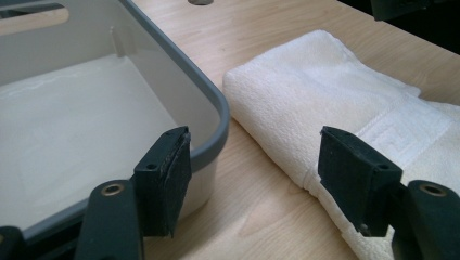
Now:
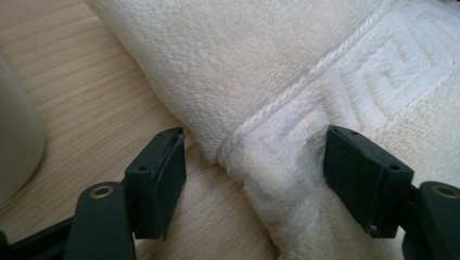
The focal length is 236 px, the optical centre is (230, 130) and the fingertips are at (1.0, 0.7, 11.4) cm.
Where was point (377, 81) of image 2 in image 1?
[387, 147]
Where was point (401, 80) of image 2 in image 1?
[402, 147]
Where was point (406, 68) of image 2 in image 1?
[403, 141]
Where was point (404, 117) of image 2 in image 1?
[407, 166]
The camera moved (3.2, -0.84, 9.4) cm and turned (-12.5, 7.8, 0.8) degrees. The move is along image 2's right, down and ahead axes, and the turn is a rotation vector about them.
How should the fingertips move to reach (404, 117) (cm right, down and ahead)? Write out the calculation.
Match in image 1: (407, 166)
Lens distortion: small
With the camera's turn undone = (407, 166) rotated by (12.5, -7.8, -0.8) degrees = (360, 111)
Disparity in x = 360 - 404 = -44 px
Pixels from centre = 360 - 230 = 130 px
Depth = (focal length * move right - pixels from centre * move ahead) / disparity = (236 * 3.2 - 130 * 9.4) / (-44) = (755.2 - 1222) / (-44) = -466.8 / (-44) = 10.6 cm
Right of the camera = (x - centre x) * depth / focal length = (404 - 230) * 10.6 / 236 = 7.8 cm
Down from the camera = (y - centre y) * depth / focal length = (117 - 130) * 10.6 / 236 = -0.6 cm
Offset = (right, down, depth) - fingertips = (7.8, -0.6, 10.6) - (1.0, 0.7, 11.4) = (6.8, -1.3, -0.8) cm
Is that point where the fingertips would close? no
